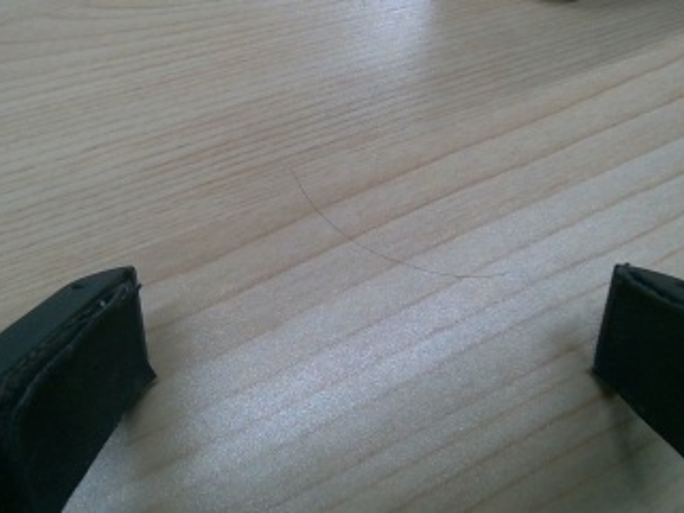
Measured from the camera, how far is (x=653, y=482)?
97 mm

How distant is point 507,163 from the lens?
0.130m

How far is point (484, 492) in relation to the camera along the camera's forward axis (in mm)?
95

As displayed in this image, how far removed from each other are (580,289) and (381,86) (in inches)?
3.08

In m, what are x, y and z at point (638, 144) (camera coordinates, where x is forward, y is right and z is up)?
(0.135, 0.084, 0.032)

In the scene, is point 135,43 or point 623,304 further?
point 135,43

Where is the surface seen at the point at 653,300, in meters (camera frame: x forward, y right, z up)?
(0.079, 0.051, -0.007)

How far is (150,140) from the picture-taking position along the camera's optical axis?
4.95 inches

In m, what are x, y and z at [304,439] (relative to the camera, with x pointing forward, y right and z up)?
(0.097, -0.008, -0.038)

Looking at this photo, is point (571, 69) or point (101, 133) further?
point (571, 69)

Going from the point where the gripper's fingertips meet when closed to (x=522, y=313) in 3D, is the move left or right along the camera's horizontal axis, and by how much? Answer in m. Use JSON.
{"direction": "right", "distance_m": 0.038}

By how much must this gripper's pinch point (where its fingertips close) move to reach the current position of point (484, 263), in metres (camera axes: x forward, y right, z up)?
(0.003, 0.031, 0.006)

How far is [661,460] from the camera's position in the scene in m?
0.095

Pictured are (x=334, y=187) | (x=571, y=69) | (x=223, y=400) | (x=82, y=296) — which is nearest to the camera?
(x=82, y=296)

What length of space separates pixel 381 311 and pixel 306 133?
55 millimetres

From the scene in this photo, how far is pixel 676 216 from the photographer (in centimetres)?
12.6

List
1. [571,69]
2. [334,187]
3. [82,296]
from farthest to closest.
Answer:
[571,69], [334,187], [82,296]

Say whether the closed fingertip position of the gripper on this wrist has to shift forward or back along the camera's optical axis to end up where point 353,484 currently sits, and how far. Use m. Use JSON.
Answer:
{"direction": "back", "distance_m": 0.020}

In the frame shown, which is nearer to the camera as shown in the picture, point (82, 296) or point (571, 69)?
point (82, 296)

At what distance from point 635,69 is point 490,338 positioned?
104 millimetres

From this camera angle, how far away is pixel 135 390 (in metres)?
0.093

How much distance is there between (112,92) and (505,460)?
0.140 meters

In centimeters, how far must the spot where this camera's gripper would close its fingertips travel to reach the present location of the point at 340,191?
2.6

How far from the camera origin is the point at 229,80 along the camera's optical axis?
0.137 m

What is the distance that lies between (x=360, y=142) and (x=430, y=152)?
0.020 metres

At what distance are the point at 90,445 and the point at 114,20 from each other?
133mm

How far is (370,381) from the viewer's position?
10.3cm
